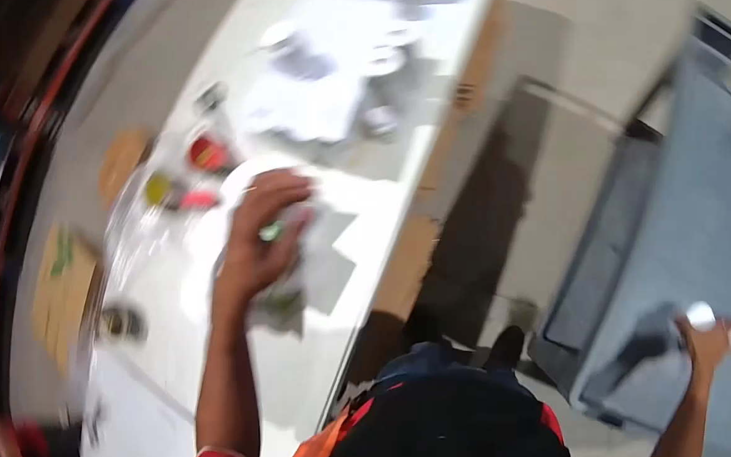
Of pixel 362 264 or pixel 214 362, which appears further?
pixel 362 264

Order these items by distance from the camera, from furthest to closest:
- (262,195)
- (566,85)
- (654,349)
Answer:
1. (566,85)
2. (654,349)
3. (262,195)

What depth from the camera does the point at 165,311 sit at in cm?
83.5

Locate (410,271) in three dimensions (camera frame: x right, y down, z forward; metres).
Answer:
(0.126, 0.121, 1.073)

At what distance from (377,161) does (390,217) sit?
4.62 inches

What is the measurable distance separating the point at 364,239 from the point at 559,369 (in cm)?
52.6

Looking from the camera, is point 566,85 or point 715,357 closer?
point 715,357

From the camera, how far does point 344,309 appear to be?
74.4 cm

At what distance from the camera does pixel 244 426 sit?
0.388 metres

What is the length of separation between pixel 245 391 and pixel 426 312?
1225mm

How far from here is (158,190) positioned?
0.873 metres

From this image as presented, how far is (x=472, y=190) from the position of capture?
1506mm

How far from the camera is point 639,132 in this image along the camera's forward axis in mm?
1093

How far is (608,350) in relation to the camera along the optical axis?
0.557 meters

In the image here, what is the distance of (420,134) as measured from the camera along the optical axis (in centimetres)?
76.6

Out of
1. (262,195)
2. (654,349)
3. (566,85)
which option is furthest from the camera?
(566,85)

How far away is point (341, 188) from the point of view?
0.779 meters

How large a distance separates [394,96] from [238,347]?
55.2 centimetres

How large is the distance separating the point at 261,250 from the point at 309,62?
0.396 m

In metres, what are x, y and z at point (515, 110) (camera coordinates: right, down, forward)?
(0.622, -0.498, 1.474)

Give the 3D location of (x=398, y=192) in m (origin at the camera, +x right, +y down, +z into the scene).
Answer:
(0.065, -0.072, 0.764)

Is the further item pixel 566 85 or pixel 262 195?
pixel 566 85

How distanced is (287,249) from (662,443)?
562 mm
